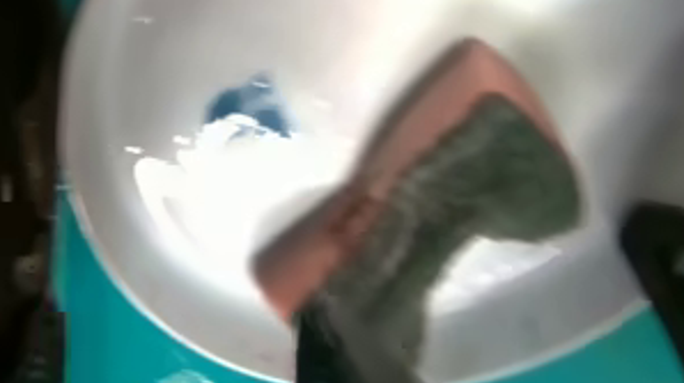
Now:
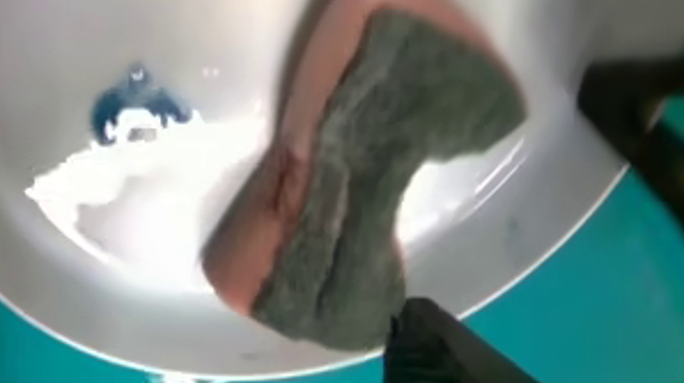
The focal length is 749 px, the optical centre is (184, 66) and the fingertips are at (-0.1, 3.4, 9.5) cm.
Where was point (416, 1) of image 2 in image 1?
[519, 97]
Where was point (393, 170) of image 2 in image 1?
[455, 232]
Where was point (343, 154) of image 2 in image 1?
[417, 204]
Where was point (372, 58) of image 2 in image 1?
[472, 133]
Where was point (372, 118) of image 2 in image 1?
[454, 182]
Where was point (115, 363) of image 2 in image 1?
[152, 321]
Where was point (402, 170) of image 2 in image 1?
[463, 235]
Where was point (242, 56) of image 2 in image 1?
[351, 98]
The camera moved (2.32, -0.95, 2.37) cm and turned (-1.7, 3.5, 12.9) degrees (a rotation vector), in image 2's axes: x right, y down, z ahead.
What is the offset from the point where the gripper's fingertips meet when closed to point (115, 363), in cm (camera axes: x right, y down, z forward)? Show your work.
Match in image 1: (152, 321)
Lens distortion: small
Corrected for the turn = (152, 321) rotated by (1.7, -3.5, -12.9) degrees = (162, 303)
Parallax in y = 303 − 363 = -60 px
Pixels from centre = 303 − 66 = 237 px
Depth = (focal length × move down − pixels from centre × move ahead) ÷ parallax = (749 × (-0.95) − 237 × 2.37) ÷ (-60) = (-711.55 − 561.69) ÷ (-60) = -1273.24 ÷ (-60) = 21.2 cm
Right of the camera = (x − centre x) × depth ÷ focal length = (115 − 184) × 21.2 ÷ 749 = -2.0 cm
Down from the camera = (y − centre y) × depth ÷ focal length = (363 − 66) × 21.2 ÷ 749 = 8.4 cm
Offset = (right, down, depth) − fingertips = (-2.0, 8.4, 21.2) − (-0.1, 3.4, 9.5) = (-1.9, 5.0, 11.7) cm
Between the fingers? no
